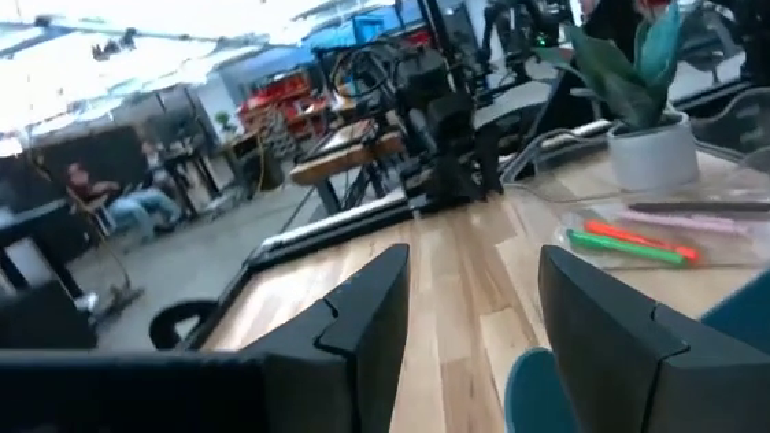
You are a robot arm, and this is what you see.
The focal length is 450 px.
**Question:** Along the viewing direction, how far away is the green pen at [585, 240]? Reply in plain English.
**Answer:** That's 0.496 m.

**Question:** is the green pen at [585, 240] on the gripper's right side
Yes or no?
**Answer:** yes

**Question:** What side-to-side motion aligns the claw with the pale pink pen at [726, 226]? Reply in plain English.
**Answer:** My estimate is 0.272 m right.

**Question:** How far from the camera would you say the pale pink pen at [726, 226] is? Reply in plain English.
**Answer:** The depth is 0.437 m.

